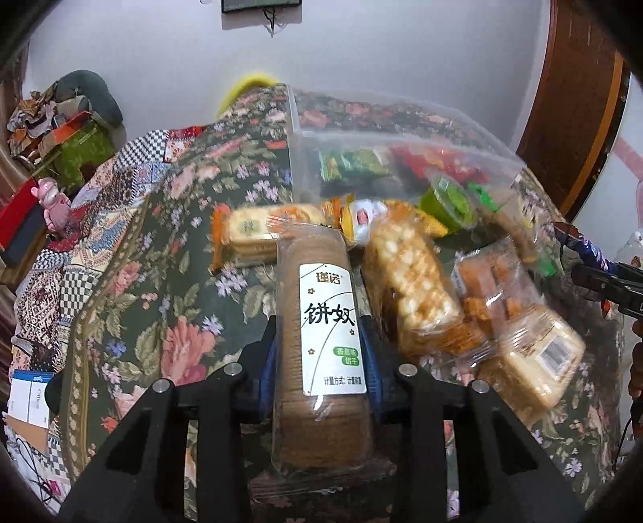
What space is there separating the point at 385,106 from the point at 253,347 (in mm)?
321

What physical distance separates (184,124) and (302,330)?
1551mm

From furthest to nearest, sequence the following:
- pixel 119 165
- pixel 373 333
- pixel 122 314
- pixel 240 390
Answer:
pixel 119 165 > pixel 122 314 > pixel 373 333 > pixel 240 390

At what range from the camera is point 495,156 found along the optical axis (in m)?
0.183

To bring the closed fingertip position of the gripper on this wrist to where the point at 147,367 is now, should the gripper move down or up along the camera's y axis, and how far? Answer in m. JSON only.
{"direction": "down", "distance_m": 0.052}

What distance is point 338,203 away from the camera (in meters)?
0.192

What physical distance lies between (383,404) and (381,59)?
1.583 m

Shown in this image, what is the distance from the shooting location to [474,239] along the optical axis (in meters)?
0.201

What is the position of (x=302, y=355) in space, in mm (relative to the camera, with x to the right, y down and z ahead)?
(-7, 35, 87)

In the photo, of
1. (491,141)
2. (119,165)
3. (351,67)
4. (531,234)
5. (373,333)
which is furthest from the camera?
(351,67)

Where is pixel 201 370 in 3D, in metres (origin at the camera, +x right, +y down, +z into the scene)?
(-0.072, 0.066, 0.124)

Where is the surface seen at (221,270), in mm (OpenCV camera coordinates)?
(-73, 8, 168)

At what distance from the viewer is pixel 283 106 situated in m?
0.403

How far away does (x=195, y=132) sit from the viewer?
68.4cm

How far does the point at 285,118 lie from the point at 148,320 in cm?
35.5

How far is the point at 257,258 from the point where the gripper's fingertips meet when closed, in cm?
7.3

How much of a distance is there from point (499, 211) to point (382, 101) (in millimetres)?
213

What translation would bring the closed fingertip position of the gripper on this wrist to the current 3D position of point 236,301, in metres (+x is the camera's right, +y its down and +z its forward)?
(-0.056, -0.007, 0.025)

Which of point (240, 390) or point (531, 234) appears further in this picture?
point (531, 234)

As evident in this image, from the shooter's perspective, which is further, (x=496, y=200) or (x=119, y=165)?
(x=119, y=165)

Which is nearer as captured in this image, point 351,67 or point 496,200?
point 496,200

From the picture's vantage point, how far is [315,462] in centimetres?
6.4

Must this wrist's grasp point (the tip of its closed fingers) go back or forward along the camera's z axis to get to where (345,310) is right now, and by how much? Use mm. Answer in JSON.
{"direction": "back", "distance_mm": 29}

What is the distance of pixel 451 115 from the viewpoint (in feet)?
0.940

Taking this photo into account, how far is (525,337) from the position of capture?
0.345 ft

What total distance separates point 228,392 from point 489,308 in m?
0.127

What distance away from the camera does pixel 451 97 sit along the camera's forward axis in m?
1.254
